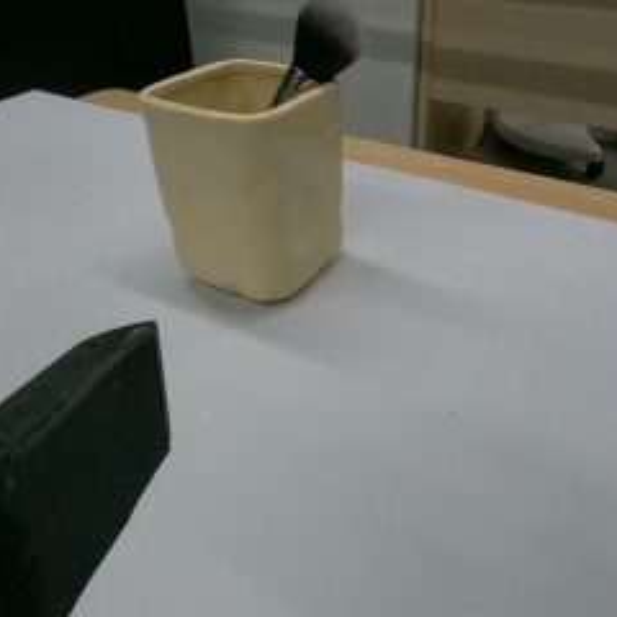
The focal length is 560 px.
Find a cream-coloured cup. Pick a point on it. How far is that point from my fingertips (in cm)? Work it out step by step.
Where the fingertips would meet: at (412, 350), depth ≈ 11.2 cm
Cream-coloured cup: at (242, 155), depth ≈ 25.7 cm
Ahead = object depth − fingertip depth = 25.7 − 11.2 = 14.5 cm
Right of the fingertips ≈ -6.7 cm
Down from the fingertips ≈ -7.9 cm
Total distance = √(ahead² + right² + down²) = √(14.5² + (-6.7)² + (-7.9)²) = 17.8 cm
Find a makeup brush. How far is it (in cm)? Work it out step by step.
Pixel: (327, 32)
Edge pixels: (293, 51), (345, 66)
Size in pixels = √((345 − 293)² + (66 − 51)²) = 54 px
Actual size ≈ 2.7 cm
Depth = focal length × actual size / size in pixels = 560 × 2.7 / 54 = 28.0 cm
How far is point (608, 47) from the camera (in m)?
1.246
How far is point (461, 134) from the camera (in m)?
1.847
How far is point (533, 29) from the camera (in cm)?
130.0
